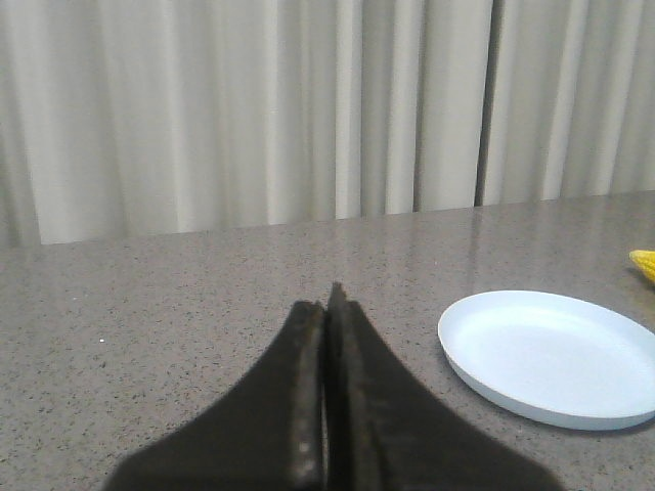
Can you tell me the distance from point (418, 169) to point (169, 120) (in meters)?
0.397

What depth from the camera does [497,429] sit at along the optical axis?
1.159ft

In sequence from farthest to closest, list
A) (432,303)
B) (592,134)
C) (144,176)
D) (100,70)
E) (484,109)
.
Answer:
(592,134)
(484,109)
(144,176)
(100,70)
(432,303)

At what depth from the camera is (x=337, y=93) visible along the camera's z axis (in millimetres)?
747

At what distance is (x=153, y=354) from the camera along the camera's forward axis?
0.445m

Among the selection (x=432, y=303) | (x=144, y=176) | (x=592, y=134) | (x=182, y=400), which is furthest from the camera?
(x=592, y=134)

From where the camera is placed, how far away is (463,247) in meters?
0.682

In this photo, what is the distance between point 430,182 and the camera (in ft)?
2.785

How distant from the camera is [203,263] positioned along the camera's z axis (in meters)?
0.636

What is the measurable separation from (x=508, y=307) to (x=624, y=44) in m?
0.610

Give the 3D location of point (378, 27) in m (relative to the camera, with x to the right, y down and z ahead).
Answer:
(0.073, -0.288, 0.743)

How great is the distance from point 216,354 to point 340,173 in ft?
1.335

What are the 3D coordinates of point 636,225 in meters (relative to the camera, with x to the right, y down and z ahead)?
(0.458, 0.004, 0.754)

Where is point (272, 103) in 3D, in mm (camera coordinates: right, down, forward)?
(-80, -171, 721)

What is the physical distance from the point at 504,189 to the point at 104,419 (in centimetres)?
72.7

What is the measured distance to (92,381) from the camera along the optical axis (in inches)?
16.12

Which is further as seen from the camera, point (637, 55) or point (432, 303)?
point (637, 55)

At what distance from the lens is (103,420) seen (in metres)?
0.365

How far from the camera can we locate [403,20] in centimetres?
73.6

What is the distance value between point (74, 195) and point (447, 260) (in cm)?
50.8

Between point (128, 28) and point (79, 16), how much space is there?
0.058m

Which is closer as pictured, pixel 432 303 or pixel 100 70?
pixel 432 303

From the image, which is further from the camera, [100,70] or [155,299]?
[100,70]
